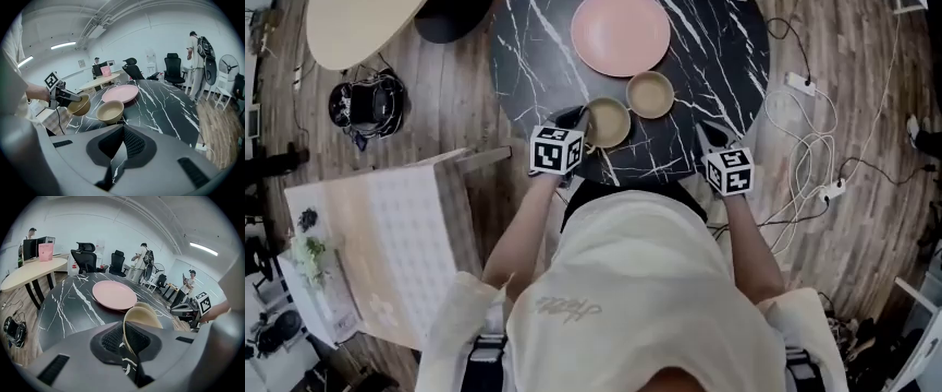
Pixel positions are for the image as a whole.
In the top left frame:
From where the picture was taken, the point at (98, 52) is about 2780 millimetres away.
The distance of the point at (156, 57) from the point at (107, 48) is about 2317 millimetres.
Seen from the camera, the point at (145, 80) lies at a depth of 583 millimetres.
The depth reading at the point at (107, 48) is 2345 millimetres.
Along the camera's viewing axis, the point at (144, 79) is 609 millimetres out.
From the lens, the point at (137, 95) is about 365 millimetres away.
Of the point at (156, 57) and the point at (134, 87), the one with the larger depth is the point at (156, 57).
